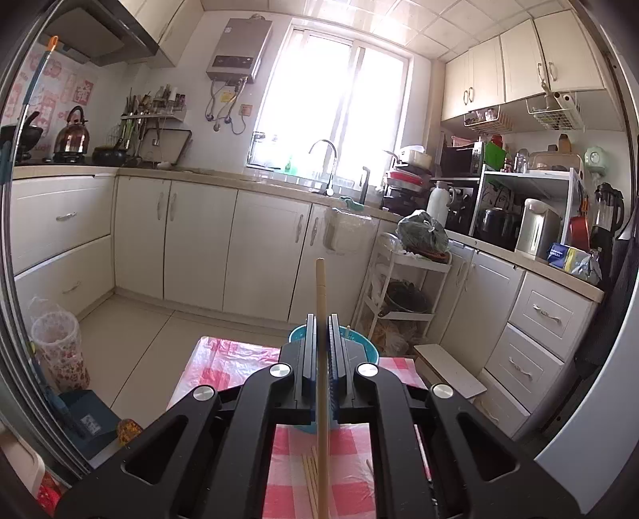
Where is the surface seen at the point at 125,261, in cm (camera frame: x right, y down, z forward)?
(-110.4, 1.1, 109.6)

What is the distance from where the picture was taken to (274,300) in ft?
4.258

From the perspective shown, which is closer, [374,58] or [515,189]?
[515,189]

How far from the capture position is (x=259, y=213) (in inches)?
45.79

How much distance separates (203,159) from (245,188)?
68.9 cm

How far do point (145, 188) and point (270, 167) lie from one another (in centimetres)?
89.4

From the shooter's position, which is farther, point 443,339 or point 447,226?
point 447,226

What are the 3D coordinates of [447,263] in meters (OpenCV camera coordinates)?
(0.656, 0.021, 1.123)

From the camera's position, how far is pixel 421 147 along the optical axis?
149.2 cm

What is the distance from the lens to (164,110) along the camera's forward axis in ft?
4.006

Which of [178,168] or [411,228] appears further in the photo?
[178,168]

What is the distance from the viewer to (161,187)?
1034 millimetres

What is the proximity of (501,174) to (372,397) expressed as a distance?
4.749 ft

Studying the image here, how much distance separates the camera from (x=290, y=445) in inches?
11.73

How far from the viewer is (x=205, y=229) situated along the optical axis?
3.731ft

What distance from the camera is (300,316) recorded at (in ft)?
4.427

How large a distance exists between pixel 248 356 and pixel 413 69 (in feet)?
7.596

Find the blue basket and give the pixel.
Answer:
(297,333)
